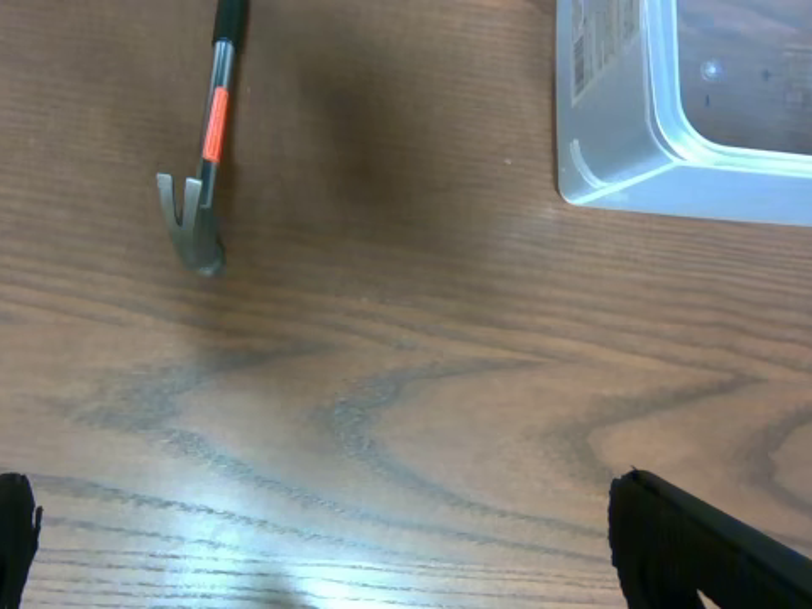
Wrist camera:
Q: Is the black rounded tool handle at pixel (227, 34) most distant from the right or left edge of the photo?
A: Right.
Q: If the gripper shifted slightly left, as seen from its camera, would its distance to the black rounded tool handle at pixel (227, 34) become larger or smaller?
A: Smaller.
Q: To spot the long orange-red sticker at pixel (220, 104) near the end of an edge-to-edge sweep of the photo, should the sweep begin at the right or left edge?
A: Right.
